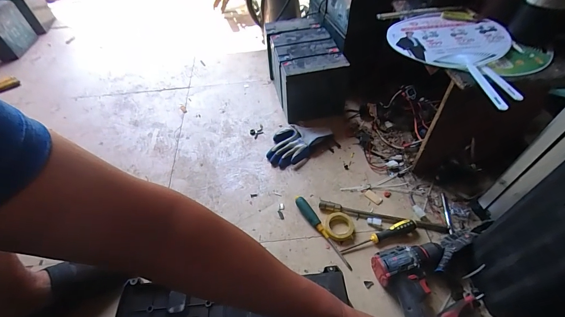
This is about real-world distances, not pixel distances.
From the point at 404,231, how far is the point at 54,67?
4.495ft

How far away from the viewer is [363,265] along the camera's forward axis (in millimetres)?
589

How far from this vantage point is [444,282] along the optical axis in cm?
55.4

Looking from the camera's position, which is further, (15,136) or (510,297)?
(510,297)

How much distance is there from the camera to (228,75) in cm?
103.1

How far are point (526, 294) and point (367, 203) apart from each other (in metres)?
0.313

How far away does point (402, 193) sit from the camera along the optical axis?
690mm

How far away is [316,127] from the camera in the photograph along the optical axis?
0.822 metres

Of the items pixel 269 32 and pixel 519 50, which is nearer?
pixel 519 50

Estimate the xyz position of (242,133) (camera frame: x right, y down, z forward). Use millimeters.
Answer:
(-120, -74, 850)

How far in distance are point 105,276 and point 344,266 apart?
481 millimetres

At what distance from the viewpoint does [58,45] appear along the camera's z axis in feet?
3.868

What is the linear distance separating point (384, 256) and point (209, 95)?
744 mm

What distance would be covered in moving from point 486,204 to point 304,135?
45.0 cm

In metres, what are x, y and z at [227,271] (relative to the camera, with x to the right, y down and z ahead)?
(-0.061, 0.124, 0.312)

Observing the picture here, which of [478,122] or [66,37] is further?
[66,37]

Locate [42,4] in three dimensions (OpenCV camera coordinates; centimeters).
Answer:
(-106.9, -68.9, 126.9)

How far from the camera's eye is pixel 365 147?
768mm

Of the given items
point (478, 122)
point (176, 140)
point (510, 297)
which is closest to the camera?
point (510, 297)

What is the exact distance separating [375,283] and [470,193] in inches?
12.57

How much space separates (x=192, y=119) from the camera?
2.946ft

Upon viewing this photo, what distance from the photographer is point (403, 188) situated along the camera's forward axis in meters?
0.698

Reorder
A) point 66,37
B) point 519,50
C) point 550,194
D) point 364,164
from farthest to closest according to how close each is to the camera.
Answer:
point 66,37, point 364,164, point 519,50, point 550,194
